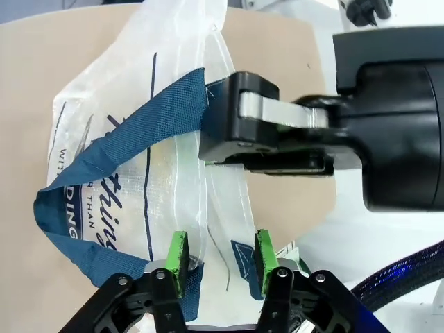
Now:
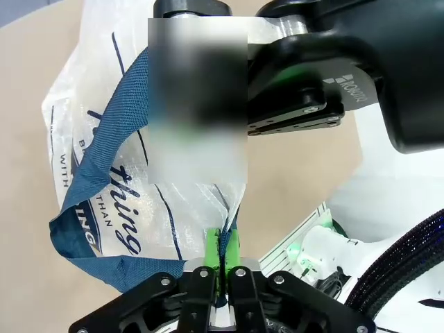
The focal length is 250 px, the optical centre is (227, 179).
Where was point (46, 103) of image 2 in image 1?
[59, 98]
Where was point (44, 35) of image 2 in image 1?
[68, 31]
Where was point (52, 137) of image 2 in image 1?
[57, 130]
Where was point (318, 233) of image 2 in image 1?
hidden
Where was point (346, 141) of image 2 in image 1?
[323, 186]
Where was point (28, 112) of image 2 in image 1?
[38, 103]
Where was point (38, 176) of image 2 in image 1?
[35, 167]
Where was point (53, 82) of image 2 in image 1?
[67, 80]
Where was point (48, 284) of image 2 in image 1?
[24, 273]
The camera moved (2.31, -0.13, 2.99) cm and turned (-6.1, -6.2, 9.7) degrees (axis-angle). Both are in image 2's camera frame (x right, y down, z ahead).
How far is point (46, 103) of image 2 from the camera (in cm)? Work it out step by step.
In image 1: (59, 98)
Lens distortion: too large to triangulate
Depth by eye ≈ 28.4 cm
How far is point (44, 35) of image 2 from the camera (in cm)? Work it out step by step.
In image 1: (68, 31)
Lens distortion: too large to triangulate
Depth by eye ≈ 26.5 cm
